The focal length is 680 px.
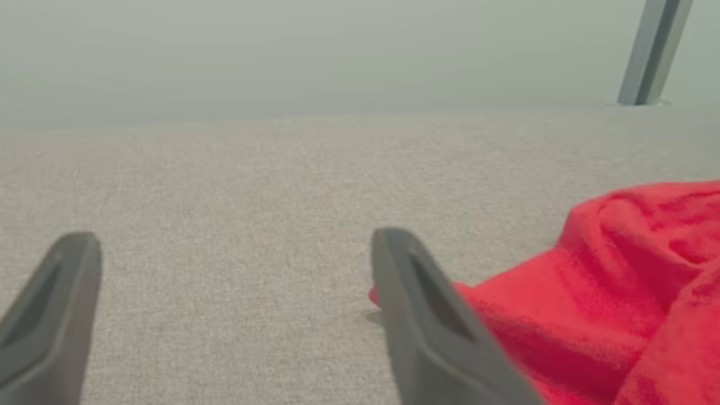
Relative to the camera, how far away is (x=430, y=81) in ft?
2.99

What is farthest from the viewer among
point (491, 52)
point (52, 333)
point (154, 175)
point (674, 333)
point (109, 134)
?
point (491, 52)

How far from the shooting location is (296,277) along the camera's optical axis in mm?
351

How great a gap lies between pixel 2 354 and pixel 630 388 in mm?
250

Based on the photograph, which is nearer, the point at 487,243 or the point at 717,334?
the point at 717,334

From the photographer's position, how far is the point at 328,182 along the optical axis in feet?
1.45

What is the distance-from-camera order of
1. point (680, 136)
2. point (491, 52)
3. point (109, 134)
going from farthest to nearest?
point (491, 52)
point (680, 136)
point (109, 134)

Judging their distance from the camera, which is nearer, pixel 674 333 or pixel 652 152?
pixel 674 333

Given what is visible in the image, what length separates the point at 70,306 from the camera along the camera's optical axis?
0.273 ft

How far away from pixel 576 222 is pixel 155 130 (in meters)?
0.30

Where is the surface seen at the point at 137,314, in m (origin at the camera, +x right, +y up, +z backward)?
(-0.105, -0.053, -0.315)

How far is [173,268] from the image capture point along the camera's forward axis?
0.35 m

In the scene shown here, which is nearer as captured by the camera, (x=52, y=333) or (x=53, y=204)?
(x=52, y=333)

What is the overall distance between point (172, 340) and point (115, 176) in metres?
0.17

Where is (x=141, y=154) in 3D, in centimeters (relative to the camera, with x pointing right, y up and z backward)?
(-15.1, 3.3, -46.2)

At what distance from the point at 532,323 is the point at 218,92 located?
63.5cm

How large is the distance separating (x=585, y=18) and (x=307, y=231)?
66.1 cm

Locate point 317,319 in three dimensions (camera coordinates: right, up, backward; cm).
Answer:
(-2.0, -5.5, -32.5)

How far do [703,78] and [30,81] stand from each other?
2.903 ft

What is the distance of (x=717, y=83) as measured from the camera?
1.02 m

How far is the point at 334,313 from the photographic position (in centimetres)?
32.9

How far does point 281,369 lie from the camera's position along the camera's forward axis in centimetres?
29.7

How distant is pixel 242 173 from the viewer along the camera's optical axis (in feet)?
1.46
